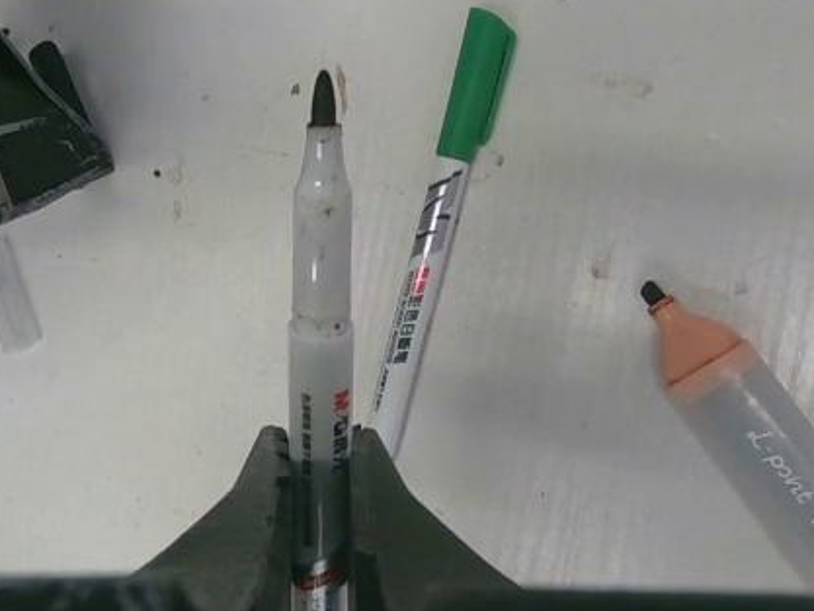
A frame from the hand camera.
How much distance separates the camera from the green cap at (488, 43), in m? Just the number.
0.212
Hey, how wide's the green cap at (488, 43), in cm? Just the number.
1.5
